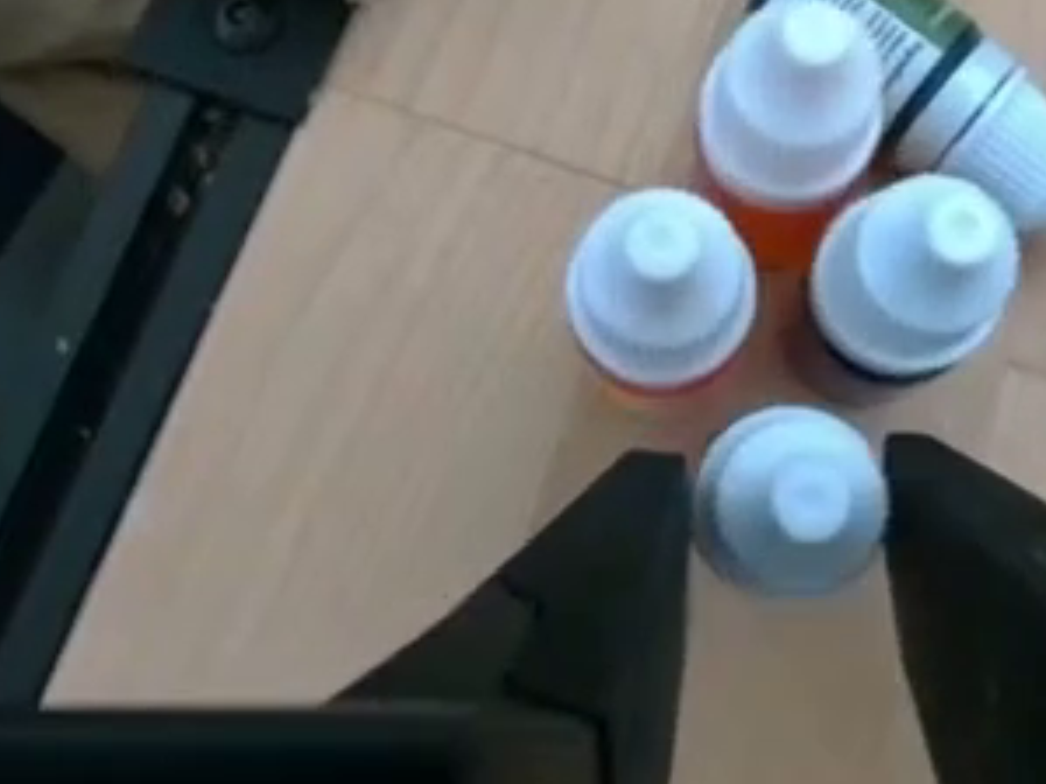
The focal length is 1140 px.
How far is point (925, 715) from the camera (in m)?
0.094
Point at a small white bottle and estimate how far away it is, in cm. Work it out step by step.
Position in the image: (792, 491)
Opposite edges: (792, 407), (792, 596)
Span in the image = 596 − 407 = 189 px
True span ≈ 1.6 cm
Depth = focal length × true span / span in the image = 1140 × 1.6 / 189 = 9.7 cm
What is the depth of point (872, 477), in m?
0.095
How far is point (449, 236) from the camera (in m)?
0.138
